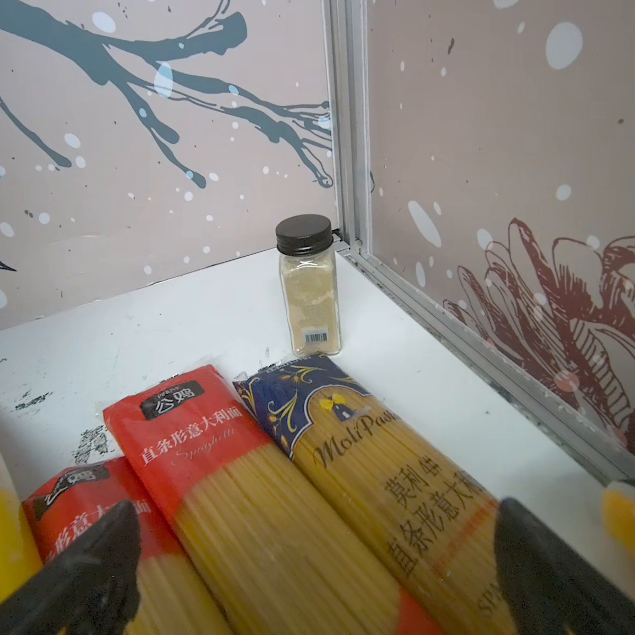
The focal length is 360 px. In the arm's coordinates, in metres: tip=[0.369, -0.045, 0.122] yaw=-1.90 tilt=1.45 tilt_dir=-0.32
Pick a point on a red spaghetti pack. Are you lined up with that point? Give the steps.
Red spaghetti pack: pixel (230, 483)
Where the gripper would land if lowered straight down: (333, 629)
Gap right in the picture ≈ -0.053 m
Gap up in the picture ≈ 0.058 m
Picture right, in the arm's axes = (cos(yaw), sin(yaw)) = (cos(-1.90), sin(-1.90)) = (-0.323, -0.946)
Picture up, in the arm's axes = (-sin(yaw), cos(yaw)) = (0.946, -0.323)
Move = gap right * picture right + gap up * picture up = -0.053 * (-0.323, -0.946) + 0.058 * (0.946, -0.323) = (0.072, 0.031) m
Goal = tip + move = (0.369, -0.045) + (0.072, 0.031) = (0.441, -0.014) m
Length of the move = sqrt(0.072^2 + 0.031^2) = 0.078 m
Lined up (within 0.02 m)? 0.078 >= 0.02, so no
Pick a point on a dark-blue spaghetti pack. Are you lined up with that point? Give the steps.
Dark-blue spaghetti pack: pixel (389, 473)
Where the gripper would land if lowered straight down: (333, 629)
Gap right in the picture ≈ 0.031 m
Gap up in the picture ≈ 0.063 m
Picture right, in the arm's axes = (cos(yaw), sin(yaw)) = (cos(-1.90), sin(-1.90)) = (-0.323, -0.946)
Picture up, in the arm's axes = (-sin(yaw), cos(yaw)) = (0.946, -0.323)
Move = gap right * picture right + gap up * picture up = 0.031 * (-0.323, -0.946) + 0.063 * (0.946, -0.323) = (0.050, -0.050) m
Goal = tip + move = (0.369, -0.045) + (0.050, -0.050) = (0.419, -0.095) m
Length of the move = sqrt(0.050^2 + (-0.050)^2) = 0.071 m
Lined up (within 0.02 m)? 0.071 >= 0.02, so no
